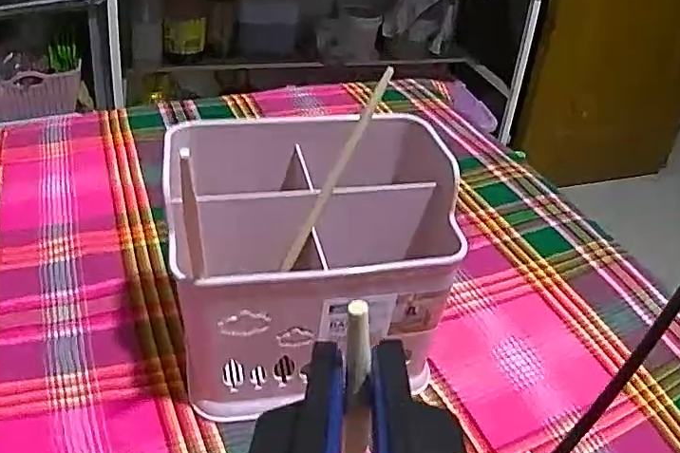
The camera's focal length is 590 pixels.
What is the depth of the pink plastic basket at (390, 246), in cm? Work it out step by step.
Actual span ≈ 14.9 cm
Opposite edges: (173, 273), (465, 251)
Span in pixels = √((465 - 173)² + (273 - 251)²) = 293 px
Distance from the camera = focal length × actual span / span in pixels = 590 × 14.9 / 293 = 30.0 cm
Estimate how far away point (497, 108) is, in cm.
156.9
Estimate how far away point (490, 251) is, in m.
0.468
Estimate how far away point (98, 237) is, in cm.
42.5
